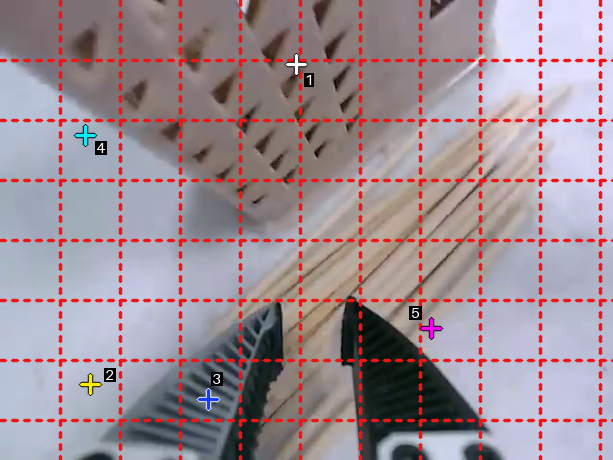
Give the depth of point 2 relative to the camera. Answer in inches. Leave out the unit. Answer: 8.0
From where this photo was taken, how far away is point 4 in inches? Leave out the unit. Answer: 9.6
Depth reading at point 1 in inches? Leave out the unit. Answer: 4.8
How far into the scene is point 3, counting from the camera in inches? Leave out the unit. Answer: 3.5
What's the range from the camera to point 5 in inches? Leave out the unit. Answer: 6.8
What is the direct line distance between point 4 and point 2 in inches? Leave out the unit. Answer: 5.3
